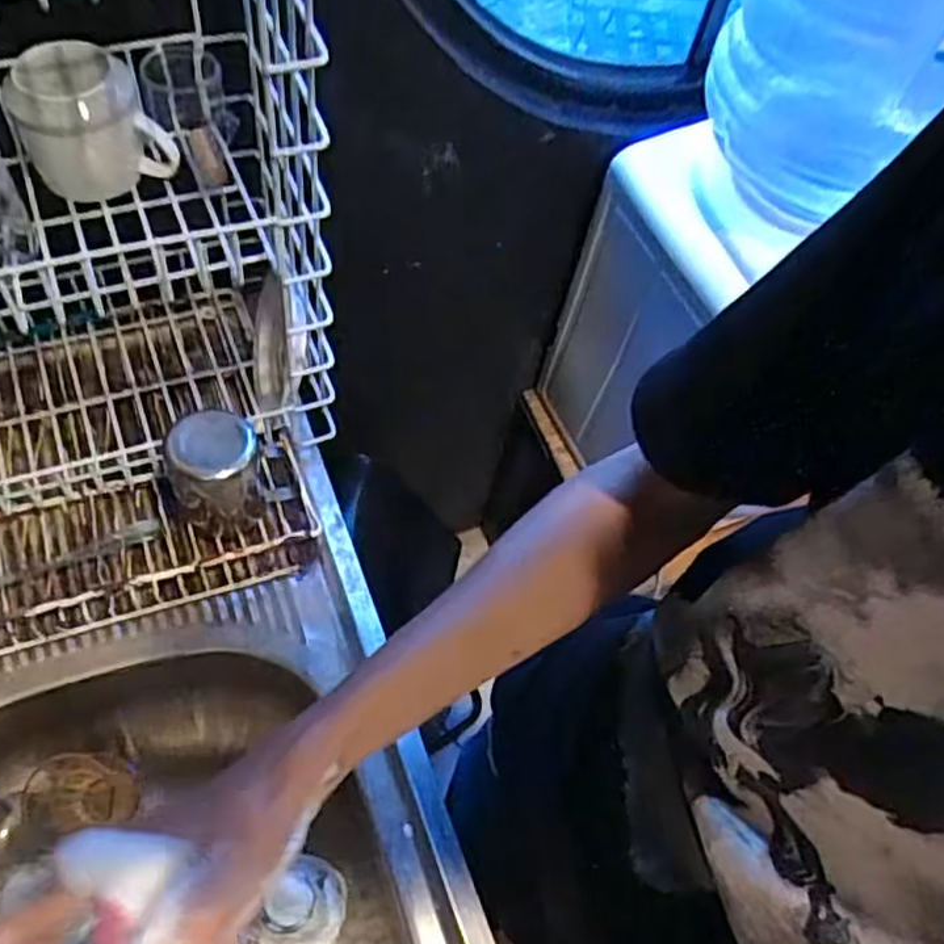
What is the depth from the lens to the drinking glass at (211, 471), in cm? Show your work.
Opposite edges: (212, 409), (212, 532)
True span parallel to the image plane: about 10.4 cm
Span in the image = 532 - 409 = 123 px
Focal length: about 810 px
Distance from the camera = focal length * true span / span in the image = 810 * 10.4 / 123 = 68.5 cm
